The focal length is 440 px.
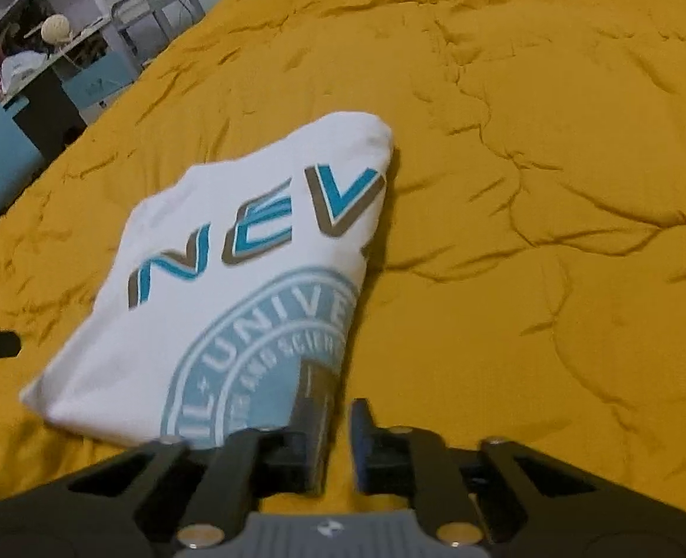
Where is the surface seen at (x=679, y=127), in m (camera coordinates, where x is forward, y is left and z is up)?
(0.292, -0.304, 0.142)

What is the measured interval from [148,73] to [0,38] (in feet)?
6.963

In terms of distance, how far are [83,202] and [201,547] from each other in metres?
0.660

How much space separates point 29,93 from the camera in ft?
5.384

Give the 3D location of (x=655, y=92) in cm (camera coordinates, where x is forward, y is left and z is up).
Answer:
(33.3, -31.9, 19.6)

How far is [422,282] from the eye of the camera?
28.2 centimetres

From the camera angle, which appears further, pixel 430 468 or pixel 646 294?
pixel 646 294

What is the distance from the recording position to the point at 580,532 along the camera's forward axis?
50 millimetres

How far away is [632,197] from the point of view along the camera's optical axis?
26.7cm

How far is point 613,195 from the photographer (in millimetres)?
274

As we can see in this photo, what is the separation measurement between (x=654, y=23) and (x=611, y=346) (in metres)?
0.578

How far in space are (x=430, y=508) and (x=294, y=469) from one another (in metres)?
0.037

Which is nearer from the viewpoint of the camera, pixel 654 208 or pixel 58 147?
pixel 654 208

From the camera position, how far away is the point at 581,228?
0.877ft

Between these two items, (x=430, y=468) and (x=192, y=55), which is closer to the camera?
(x=430, y=468)

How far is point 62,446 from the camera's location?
0.266 metres

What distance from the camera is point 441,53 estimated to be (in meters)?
0.530
